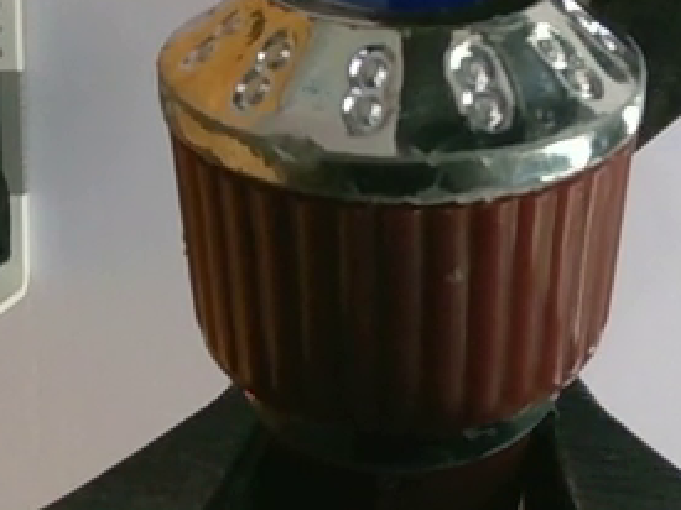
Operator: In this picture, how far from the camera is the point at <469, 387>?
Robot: It's roughly 8.4 cm from the lens.
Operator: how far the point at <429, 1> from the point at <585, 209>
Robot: I'd say 2.0 cm.
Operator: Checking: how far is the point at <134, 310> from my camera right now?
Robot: Roughly 74.0 cm from the viewpoint.
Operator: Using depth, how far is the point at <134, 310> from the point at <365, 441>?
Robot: Looks like 66.6 cm.
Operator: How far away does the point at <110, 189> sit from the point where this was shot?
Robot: Close to 72.7 cm.
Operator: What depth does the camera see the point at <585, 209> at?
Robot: 7.7 cm, roughly.
